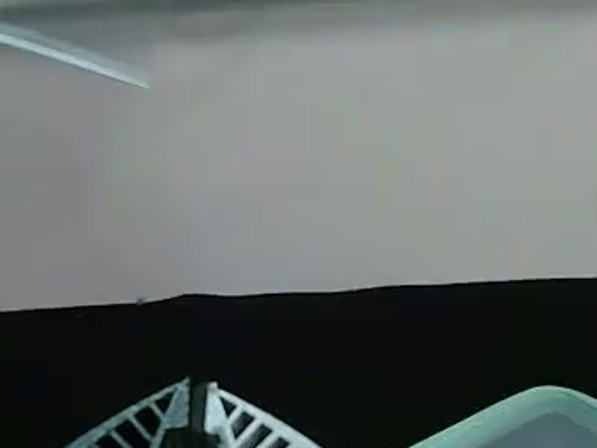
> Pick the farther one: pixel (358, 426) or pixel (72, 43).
Pixel (72, 43) lies farther out.
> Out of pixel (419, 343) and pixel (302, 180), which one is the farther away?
Pixel (302, 180), by depth.
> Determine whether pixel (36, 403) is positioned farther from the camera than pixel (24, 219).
no
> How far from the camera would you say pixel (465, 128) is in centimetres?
It's 58.7cm away.
